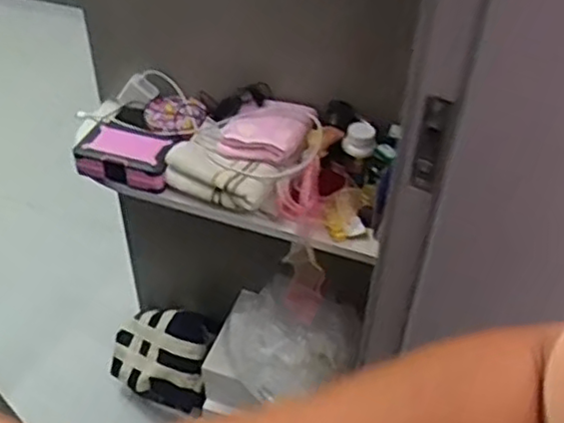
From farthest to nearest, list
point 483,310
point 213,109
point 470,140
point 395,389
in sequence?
point 213,109
point 483,310
point 470,140
point 395,389

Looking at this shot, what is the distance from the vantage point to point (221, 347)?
1.25m

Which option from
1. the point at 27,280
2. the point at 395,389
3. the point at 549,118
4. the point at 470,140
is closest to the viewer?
the point at 395,389

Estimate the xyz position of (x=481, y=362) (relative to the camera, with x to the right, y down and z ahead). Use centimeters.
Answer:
(10.6, 8.0, 35.1)

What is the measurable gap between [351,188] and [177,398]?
72.2 centimetres

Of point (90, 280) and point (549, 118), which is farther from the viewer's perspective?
point (90, 280)

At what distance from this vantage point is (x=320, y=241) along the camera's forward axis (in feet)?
3.11

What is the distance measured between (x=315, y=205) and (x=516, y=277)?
304mm

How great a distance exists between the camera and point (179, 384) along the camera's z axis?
56.16 inches

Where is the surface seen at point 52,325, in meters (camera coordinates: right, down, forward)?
(-0.716, 0.356, 2.076)

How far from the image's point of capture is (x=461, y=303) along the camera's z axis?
84.3 centimetres

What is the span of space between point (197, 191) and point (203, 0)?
0.29 meters

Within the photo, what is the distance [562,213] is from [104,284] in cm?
164.0

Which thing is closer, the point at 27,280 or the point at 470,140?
the point at 470,140

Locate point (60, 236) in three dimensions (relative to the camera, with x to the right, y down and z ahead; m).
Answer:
(-0.677, 0.078, 2.032)

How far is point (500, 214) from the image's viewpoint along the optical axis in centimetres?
71.4

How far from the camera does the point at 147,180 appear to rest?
99.8cm

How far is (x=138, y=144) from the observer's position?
1020mm

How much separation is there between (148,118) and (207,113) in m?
0.10

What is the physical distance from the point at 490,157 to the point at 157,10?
24.65 inches

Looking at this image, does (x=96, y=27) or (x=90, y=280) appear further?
(x=90, y=280)

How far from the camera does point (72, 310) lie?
6.833ft

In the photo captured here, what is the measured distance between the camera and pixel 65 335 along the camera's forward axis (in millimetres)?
2076
